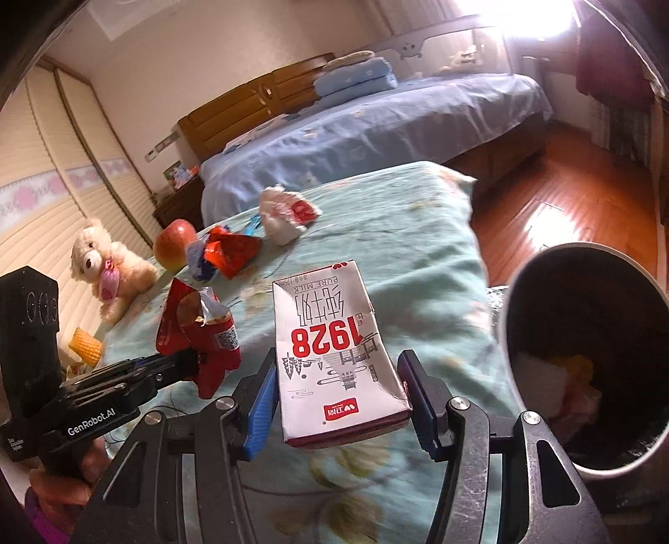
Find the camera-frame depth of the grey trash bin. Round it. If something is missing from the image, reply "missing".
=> Maybe 15 centimetres.
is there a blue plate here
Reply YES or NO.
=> NO.
